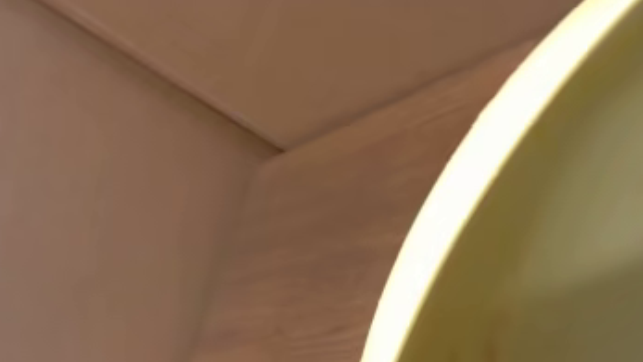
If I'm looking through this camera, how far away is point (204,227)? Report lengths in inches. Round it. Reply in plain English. Seen from the camera, point (204,227) lies at a depth of 33 inches.
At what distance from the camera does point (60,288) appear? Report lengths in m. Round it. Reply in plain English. The estimated depth of point (60,288) from the camera is 0.72 meters.
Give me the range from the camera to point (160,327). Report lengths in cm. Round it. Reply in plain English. From where the picture was taken, point (160,327) is about 78 centimeters away.
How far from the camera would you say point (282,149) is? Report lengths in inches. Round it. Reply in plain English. The distance from the camera to point (282,149) is 34 inches.
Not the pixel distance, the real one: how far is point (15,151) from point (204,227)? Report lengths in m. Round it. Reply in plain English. As the crow flies, point (15,151) to point (204,227) is 0.25 meters.
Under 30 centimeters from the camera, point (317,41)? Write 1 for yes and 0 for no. 0
